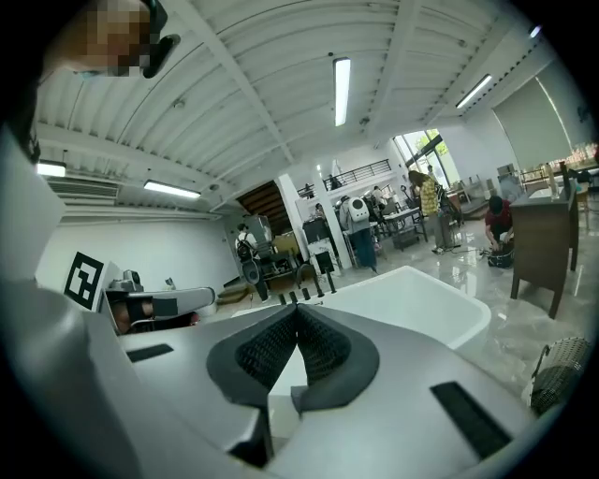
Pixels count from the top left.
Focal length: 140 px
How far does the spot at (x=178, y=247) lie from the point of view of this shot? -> 283.1 cm
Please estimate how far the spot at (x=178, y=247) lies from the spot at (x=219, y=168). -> 217.4 cm
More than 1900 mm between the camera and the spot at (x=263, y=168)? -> yes
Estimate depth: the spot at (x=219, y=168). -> 250.7 cm
